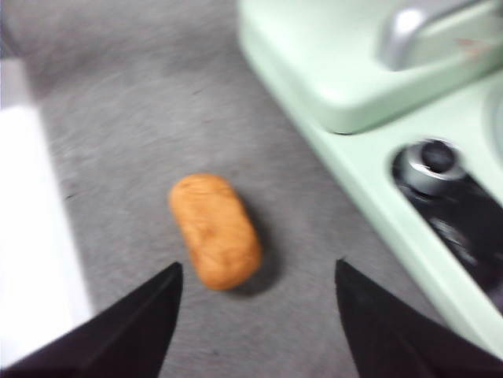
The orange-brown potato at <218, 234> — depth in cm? 23.4 centimetres or so.
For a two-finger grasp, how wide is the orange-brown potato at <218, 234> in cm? The orange-brown potato at <218, 234>: about 4.4 centimetres.
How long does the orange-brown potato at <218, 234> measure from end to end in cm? Roughly 8.6 centimetres.
